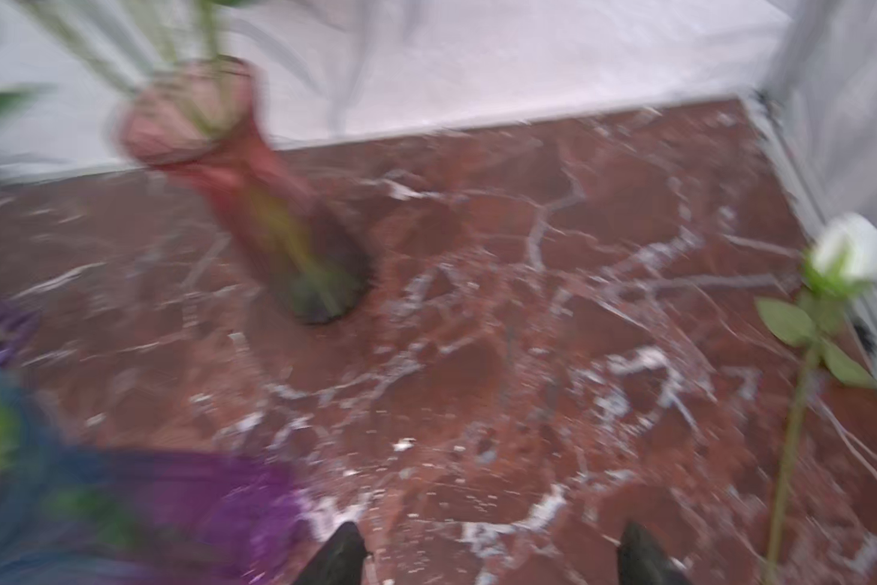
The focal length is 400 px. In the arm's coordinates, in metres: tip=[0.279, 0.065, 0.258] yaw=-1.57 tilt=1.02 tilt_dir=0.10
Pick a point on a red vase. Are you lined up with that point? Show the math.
Red vase: pixel (248, 194)
Spot straight below the gripper: (535, 562)
Gap right in the picture ~ -0.197 m
Gap up in the picture ~ 0.217 m
Picture right, in the arm's axes = (cos(yaw), sin(yaw)) = (cos(-1.57), sin(-1.57)) = (0.001, -1.000)
Picture up, in the arm's axes = (-sin(yaw), cos(yaw)) = (1.000, 0.001)
Move = gap right * picture right + gap up * picture up = -0.197 * (0.001, -1.000) + 0.217 * (1.000, 0.001) = (0.217, 0.197) m
Goal = tip + move = (0.279, 0.065) + (0.217, 0.197) = (0.496, 0.262) m
Length of the move = sqrt(0.217**2 + 0.197**2) = 0.293 m
Lined up (within 0.02 m)? 0.293 >= 0.02, so no
